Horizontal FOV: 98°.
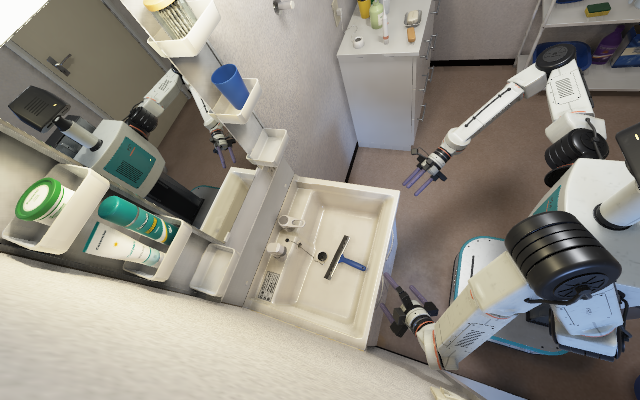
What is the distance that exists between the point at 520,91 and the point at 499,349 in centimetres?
127.6

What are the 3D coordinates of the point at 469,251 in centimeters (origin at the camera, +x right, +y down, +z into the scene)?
(78.5, 27.1, 146.0)

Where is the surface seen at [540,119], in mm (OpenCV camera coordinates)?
(1556, -568, 1962)

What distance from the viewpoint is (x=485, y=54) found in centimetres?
222.7

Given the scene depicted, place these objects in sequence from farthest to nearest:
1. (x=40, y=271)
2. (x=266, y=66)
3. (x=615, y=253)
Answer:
(x=266, y=66)
(x=615, y=253)
(x=40, y=271)

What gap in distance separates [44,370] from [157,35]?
2.183 feet

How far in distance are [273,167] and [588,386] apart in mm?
1762

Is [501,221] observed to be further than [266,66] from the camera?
Yes

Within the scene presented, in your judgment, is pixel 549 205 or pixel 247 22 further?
pixel 247 22

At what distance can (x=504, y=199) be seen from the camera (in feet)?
5.85

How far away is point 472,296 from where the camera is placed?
50.3 cm

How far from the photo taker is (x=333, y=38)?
59.05 inches

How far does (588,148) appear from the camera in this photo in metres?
0.74

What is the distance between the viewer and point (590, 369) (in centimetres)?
132.6

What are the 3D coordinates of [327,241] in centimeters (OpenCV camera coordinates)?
(3.5, 19.3, 129.4)

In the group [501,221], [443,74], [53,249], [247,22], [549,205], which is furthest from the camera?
[443,74]

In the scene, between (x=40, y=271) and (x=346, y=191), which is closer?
(x=40, y=271)

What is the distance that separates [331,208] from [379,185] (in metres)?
0.83

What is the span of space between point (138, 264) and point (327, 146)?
1.23 m

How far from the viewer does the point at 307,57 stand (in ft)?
4.16

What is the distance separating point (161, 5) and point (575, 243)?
0.78 m

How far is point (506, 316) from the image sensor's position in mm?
478

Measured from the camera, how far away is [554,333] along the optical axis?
24.42 inches
